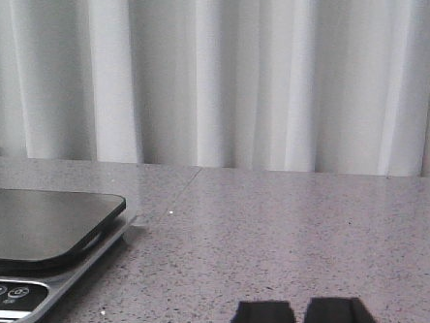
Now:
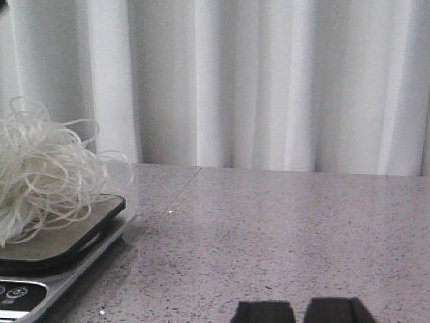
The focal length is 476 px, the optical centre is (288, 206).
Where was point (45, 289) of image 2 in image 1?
[46, 289]
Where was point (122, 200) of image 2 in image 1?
[123, 200]
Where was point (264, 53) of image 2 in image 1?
[265, 54]
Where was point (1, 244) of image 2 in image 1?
[1, 244]
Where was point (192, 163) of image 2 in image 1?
[192, 163]
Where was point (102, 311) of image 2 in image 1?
[103, 311]
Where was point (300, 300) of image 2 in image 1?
[301, 300]
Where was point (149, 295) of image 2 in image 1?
[150, 295]
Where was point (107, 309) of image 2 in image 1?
[109, 310]
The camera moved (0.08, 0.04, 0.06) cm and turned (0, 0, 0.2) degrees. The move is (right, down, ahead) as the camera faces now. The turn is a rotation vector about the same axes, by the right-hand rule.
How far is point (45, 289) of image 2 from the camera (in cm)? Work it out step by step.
In image 1: (46, 289)
Lens distortion: small
Corrected for the turn = (46, 289) rotated by (0, 0, -0.2) degrees = (46, 290)
Disparity in x = 46 - 45 = 1 px, too small to triangulate
Depth by eye: about 31.0 cm
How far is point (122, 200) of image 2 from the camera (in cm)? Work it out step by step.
In image 1: (123, 200)
Lens distortion: small
Corrected for the turn = (123, 200) rotated by (0, 0, -0.2) degrees = (123, 201)
Disparity in x = 123 - 122 = 1 px, too small to triangulate
Depth by eye: about 43.7 cm
